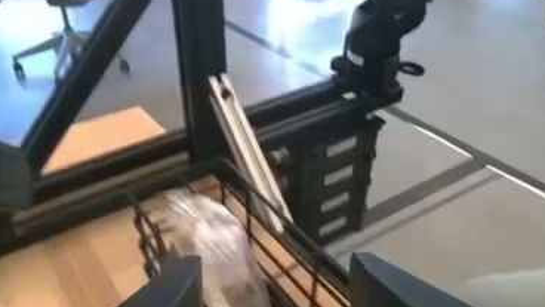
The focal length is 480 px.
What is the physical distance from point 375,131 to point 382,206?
124.7 centimetres

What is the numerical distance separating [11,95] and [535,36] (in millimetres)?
3258

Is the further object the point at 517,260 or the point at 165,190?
the point at 517,260

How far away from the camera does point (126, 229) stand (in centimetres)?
42.3

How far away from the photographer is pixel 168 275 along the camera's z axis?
9.0cm

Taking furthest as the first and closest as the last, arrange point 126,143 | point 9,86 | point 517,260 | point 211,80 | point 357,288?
point 9,86 → point 517,260 → point 126,143 → point 211,80 → point 357,288

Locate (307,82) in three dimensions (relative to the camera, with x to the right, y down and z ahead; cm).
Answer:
(17.8, -37.6, 260.2)

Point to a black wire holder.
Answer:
(276, 294)

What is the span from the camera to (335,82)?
24.03 inches

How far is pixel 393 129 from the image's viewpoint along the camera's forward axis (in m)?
2.278

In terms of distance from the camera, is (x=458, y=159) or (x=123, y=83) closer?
(x=458, y=159)

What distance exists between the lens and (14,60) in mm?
2876

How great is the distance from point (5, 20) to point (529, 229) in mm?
3739

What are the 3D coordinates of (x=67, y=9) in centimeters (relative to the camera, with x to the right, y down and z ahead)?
(-133.1, -93.0, 305.5)

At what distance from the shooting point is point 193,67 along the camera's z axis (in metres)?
0.427

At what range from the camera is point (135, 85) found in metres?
2.614

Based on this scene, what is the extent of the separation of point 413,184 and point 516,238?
0.405m

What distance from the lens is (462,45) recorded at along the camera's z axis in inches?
125.06
